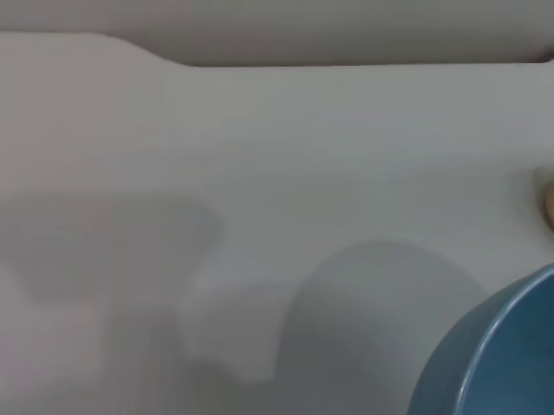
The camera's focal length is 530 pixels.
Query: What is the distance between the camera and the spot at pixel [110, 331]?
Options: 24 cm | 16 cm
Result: 24 cm
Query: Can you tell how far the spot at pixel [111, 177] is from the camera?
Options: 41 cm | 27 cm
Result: 27 cm
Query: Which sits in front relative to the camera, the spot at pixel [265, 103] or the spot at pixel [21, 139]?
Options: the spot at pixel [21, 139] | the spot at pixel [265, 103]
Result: the spot at pixel [21, 139]
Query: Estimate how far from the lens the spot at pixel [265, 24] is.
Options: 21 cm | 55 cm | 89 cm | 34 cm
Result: 34 cm
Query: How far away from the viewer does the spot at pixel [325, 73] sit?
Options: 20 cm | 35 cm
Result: 35 cm
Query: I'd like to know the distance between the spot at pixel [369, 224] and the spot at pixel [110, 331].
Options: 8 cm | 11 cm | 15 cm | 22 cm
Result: 15 cm
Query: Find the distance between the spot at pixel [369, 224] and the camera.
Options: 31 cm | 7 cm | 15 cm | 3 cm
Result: 31 cm
